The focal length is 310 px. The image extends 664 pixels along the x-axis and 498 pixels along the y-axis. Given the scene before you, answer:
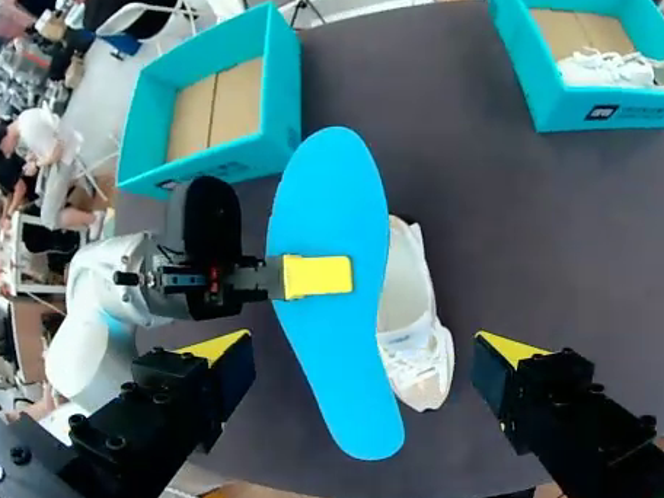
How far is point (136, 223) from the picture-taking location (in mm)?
662

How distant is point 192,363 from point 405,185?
441 millimetres

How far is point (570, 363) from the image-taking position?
0.217ft

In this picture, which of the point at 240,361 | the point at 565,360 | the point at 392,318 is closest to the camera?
the point at 565,360

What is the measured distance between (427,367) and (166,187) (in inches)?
21.90

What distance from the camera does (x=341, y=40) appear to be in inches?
20.38

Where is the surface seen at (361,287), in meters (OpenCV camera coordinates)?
(0.018, 0.024, 0.185)

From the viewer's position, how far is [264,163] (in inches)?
19.27

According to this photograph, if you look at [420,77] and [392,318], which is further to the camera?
[420,77]

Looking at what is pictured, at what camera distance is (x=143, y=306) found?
235 mm

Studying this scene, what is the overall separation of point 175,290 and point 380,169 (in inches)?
15.17

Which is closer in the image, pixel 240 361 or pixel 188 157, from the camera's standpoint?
pixel 240 361

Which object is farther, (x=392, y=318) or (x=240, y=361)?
(x=392, y=318)

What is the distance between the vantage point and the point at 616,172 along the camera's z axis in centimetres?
34.4

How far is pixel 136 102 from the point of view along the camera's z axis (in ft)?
1.72

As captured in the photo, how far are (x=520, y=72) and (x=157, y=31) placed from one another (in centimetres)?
207.9

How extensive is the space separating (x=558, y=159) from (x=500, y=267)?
209mm

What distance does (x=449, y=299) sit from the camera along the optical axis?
43.5 centimetres

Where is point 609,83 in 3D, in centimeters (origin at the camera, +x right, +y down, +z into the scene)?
(43.3, -25.6, 27.8)

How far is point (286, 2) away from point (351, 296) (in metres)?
1.50

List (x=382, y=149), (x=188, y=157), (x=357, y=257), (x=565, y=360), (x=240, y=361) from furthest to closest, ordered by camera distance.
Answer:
(x=382, y=149) > (x=188, y=157) > (x=357, y=257) > (x=240, y=361) > (x=565, y=360)

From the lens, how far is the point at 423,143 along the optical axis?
45.9 centimetres

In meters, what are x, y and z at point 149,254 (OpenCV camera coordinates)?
(-0.158, 0.007, 0.231)
